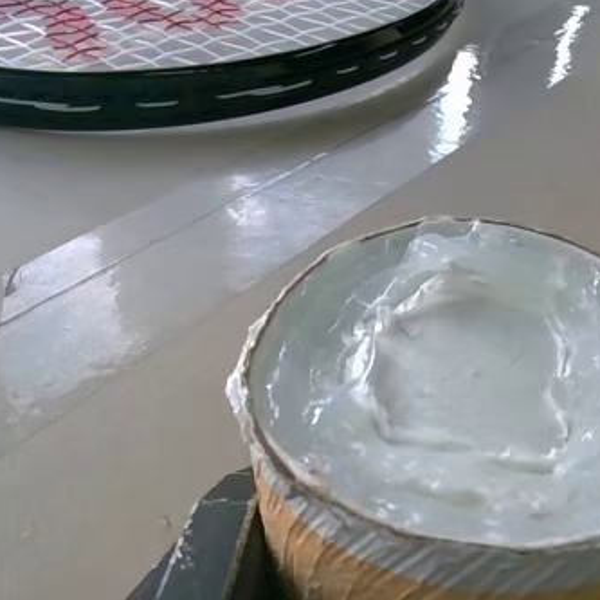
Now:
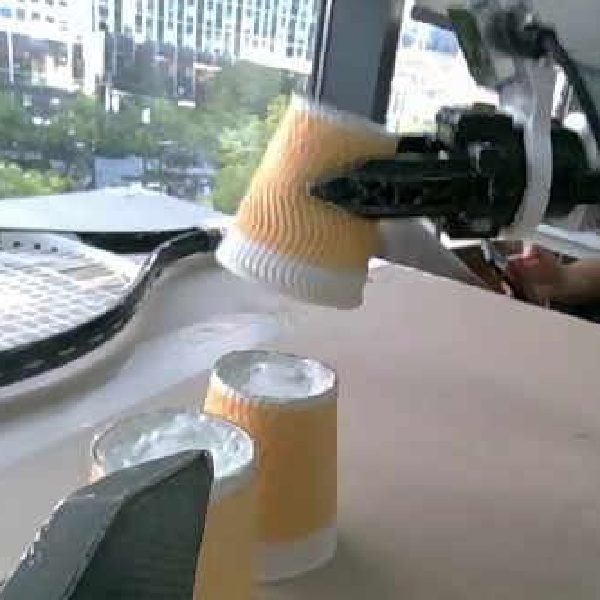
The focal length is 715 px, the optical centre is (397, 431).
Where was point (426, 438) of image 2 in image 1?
out of view
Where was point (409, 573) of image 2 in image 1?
out of view
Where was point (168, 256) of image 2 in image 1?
out of view
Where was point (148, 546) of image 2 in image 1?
on the gripper
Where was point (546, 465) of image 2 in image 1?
out of view
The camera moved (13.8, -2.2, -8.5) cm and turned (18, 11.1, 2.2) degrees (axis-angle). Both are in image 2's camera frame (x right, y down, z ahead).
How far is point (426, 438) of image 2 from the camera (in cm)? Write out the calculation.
Same point in image 1: out of view, so can't triangulate
Depth by eye ≈ 42.7 cm
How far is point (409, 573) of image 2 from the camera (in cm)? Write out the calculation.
Same point in image 1: out of view, so can't triangulate
Depth by eye ≈ 31.5 cm
